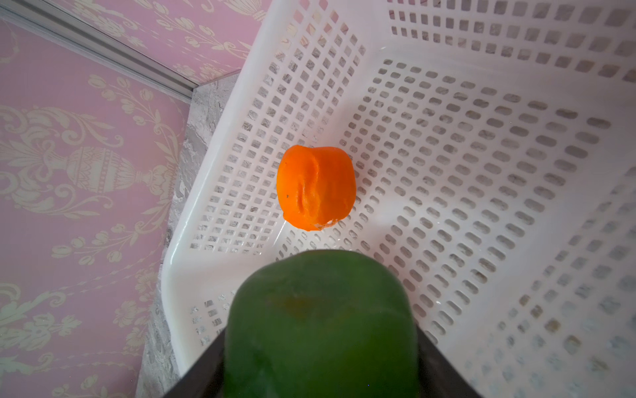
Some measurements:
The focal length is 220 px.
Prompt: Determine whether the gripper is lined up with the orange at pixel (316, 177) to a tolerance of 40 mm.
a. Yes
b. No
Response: a.

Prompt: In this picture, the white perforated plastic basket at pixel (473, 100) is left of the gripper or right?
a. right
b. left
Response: a.

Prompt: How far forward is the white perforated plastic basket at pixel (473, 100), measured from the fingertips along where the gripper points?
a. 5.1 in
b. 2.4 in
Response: a.

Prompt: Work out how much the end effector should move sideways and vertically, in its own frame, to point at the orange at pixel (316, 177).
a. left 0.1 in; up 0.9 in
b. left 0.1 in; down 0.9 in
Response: a.

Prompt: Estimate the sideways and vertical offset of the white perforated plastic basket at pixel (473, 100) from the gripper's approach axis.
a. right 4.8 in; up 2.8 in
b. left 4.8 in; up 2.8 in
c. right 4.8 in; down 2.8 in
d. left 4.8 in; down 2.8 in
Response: a.

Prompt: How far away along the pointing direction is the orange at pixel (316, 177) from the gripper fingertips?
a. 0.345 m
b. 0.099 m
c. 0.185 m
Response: b.

